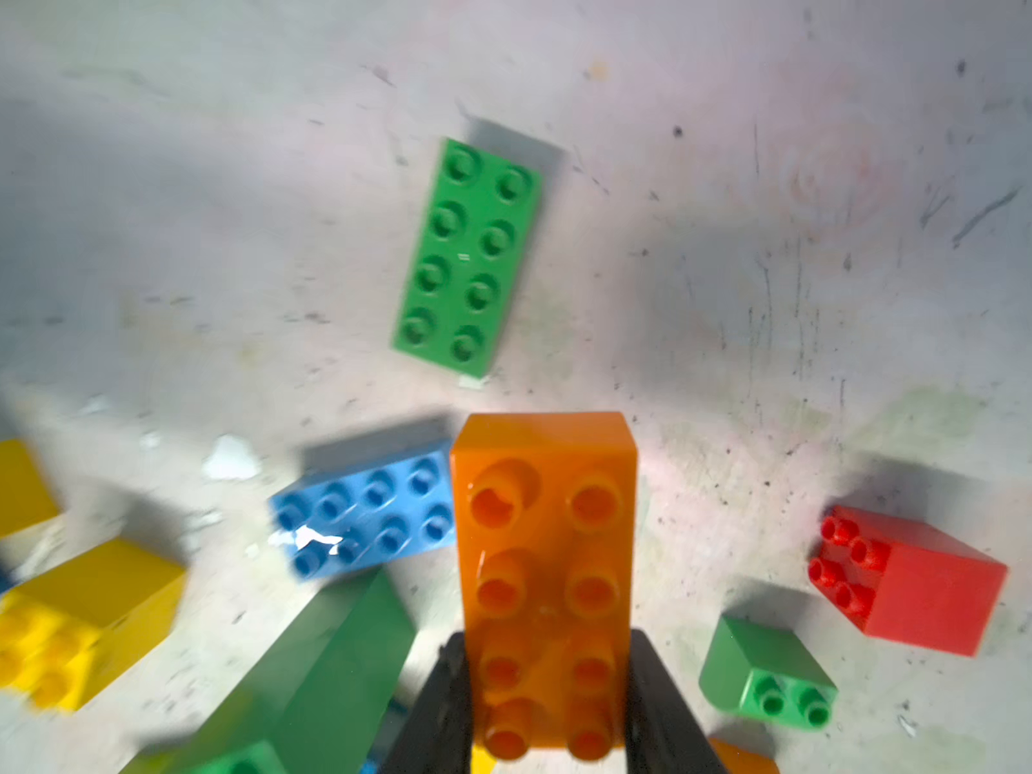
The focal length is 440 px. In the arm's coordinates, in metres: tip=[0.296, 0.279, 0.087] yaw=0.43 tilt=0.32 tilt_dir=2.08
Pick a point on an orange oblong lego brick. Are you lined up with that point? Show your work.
Orange oblong lego brick: at (546, 575)
Where the gripper would land: (540, 649)
Error right in the picture ≈ 0.001 m
Error up in the picture ≈ 0.024 m
Picture right, in the arm's axes = (cos(yaw), sin(yaw)) = (cos(0.43), sin(0.43)) = (0.909, 0.417)
Picture up, in the arm's axes = (-sin(yaw), cos(yaw)) = (-0.417, 0.909)
Move = error right · picture right + error up · picture up = 0.001 · (0.909, 0.417) + 0.024 · (-0.417, 0.909) = (-0.009, 0.022) m
Target = tip + move = (0.296, 0.279) + (-0.009, 0.022) = (0.287, 0.301) m
Distance to move = √((-0.009)² + 0.022²) = 0.024 m
Lined up (within 0.02 m)? 0.024 ≥ 0.02, so no
